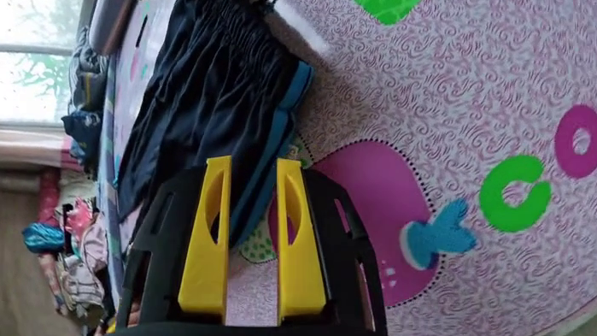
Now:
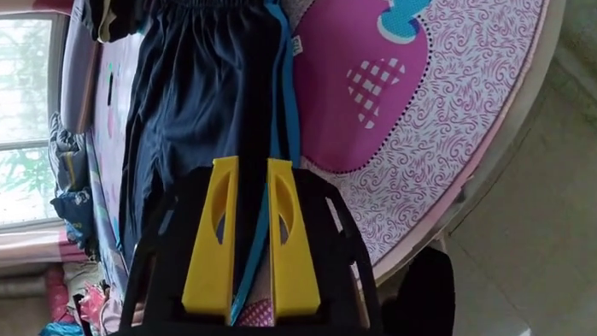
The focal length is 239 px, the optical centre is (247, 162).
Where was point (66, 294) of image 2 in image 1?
[56, 198]
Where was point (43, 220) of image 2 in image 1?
[51, 123]
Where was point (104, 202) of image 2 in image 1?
[112, 134]
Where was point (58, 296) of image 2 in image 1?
[49, 198]
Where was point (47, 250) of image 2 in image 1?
[49, 154]
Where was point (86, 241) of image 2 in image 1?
[87, 160]
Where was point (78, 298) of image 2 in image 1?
[67, 209]
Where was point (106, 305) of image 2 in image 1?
[91, 228]
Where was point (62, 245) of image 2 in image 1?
[64, 152]
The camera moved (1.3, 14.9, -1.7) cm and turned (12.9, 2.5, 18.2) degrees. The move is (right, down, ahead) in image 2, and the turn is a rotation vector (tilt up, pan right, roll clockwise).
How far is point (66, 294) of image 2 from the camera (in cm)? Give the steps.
Same point in image 1: (56, 198)
Lens distortion: too large to triangulate
Estimated depth ~ 232.2 cm
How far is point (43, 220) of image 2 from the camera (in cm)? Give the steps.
Same point in image 1: (51, 123)
Lens distortion: too large to triangulate
Estimated depth ~ 244.1 cm
